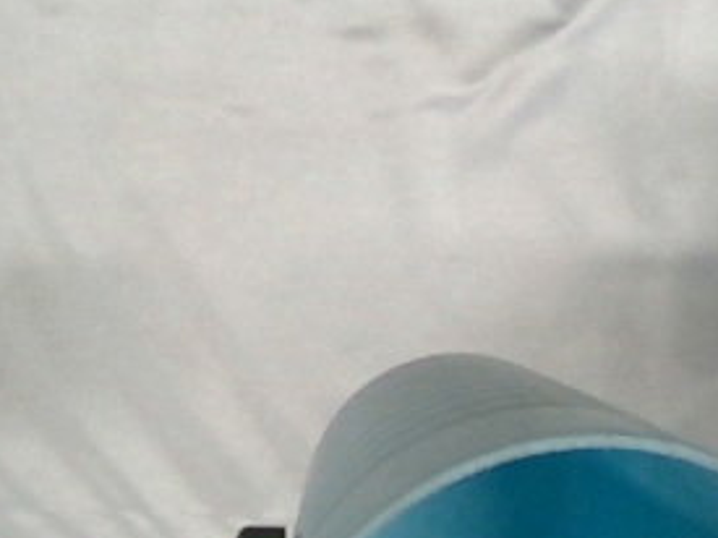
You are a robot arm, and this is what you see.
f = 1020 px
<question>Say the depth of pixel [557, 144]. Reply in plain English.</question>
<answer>44.9 centimetres or so.</answer>
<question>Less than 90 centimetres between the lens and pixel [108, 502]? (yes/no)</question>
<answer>Yes</answer>
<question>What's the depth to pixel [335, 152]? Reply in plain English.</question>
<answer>About 44.7 centimetres.</answer>
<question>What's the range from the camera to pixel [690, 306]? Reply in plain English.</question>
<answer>46.5 centimetres from the camera.</answer>
